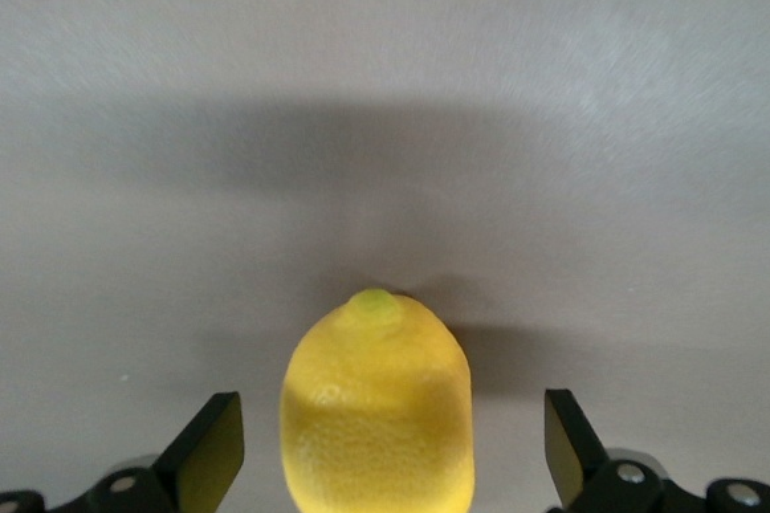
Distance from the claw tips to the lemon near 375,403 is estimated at 2.5 cm.
